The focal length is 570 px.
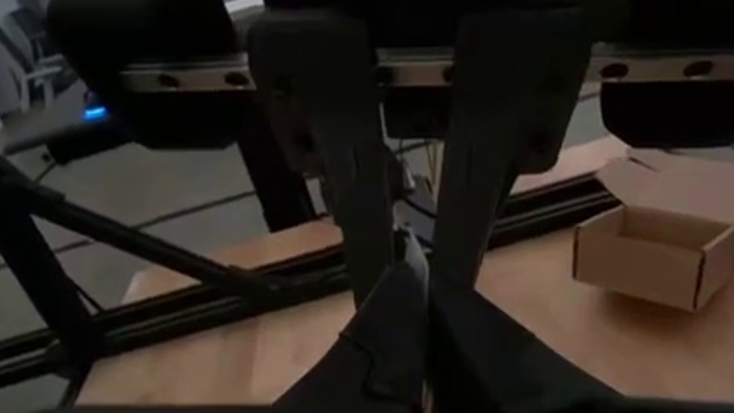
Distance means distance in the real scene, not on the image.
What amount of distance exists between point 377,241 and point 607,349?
42.8cm

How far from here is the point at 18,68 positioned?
3728 mm

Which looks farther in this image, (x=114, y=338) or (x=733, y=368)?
(x=114, y=338)

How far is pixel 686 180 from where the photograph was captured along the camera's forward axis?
0.589m

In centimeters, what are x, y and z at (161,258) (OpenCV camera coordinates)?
(-22.3, 5.6, 61.0)

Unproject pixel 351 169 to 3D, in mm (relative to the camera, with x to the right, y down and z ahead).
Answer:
(-4, -8, 127)

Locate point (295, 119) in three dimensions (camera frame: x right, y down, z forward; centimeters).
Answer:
(-1.8, -2.2, 14.3)

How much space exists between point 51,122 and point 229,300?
53.3 cm

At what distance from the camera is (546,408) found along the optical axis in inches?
2.20

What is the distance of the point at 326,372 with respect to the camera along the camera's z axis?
65 mm

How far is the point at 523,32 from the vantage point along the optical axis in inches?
4.81

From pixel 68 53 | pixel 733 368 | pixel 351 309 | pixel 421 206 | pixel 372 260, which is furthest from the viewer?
pixel 421 206

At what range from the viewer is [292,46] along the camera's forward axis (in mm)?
128

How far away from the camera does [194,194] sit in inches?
115.37

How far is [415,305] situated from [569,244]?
577 millimetres

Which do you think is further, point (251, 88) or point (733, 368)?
point (733, 368)

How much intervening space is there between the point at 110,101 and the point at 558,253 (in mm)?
535

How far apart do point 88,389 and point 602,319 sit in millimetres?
536

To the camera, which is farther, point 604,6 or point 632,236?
point 632,236

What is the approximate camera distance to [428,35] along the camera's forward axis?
147 mm

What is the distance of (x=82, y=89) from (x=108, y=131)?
259 mm

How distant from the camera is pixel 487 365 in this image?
6.7 cm

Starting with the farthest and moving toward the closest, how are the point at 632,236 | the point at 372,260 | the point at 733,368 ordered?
the point at 632,236, the point at 733,368, the point at 372,260
